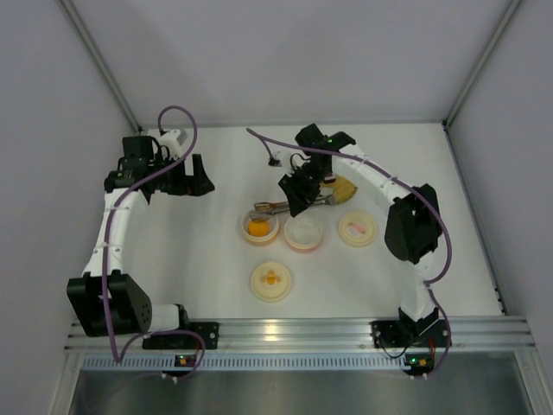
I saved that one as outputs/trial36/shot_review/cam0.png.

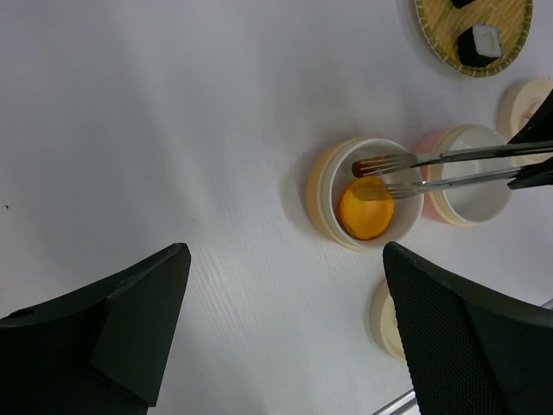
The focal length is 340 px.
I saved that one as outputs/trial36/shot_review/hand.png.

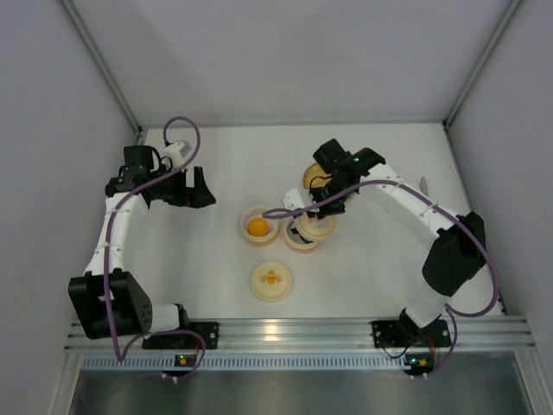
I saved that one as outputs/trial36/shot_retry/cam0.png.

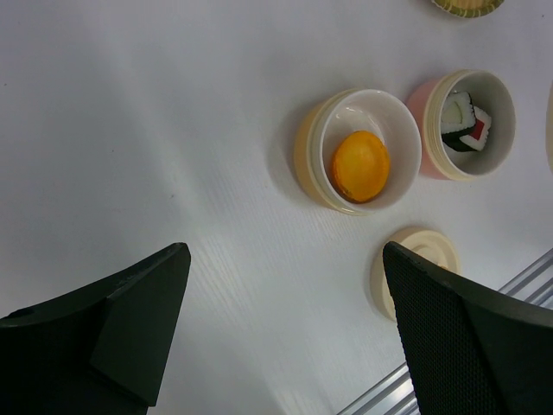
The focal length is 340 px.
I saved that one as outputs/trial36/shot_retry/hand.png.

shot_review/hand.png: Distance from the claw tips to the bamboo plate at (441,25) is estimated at 384 mm.
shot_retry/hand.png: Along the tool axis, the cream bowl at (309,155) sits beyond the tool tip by 141 mm.
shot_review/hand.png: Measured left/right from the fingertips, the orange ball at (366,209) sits 85 mm to the right.
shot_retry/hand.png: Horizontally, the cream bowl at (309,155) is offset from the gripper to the right.
